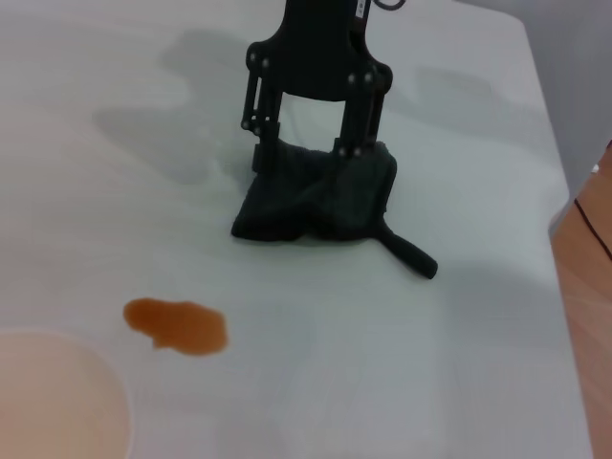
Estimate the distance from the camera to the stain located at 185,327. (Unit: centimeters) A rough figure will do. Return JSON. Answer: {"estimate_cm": 31}
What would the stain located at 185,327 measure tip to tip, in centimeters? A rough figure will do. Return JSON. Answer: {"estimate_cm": 5}
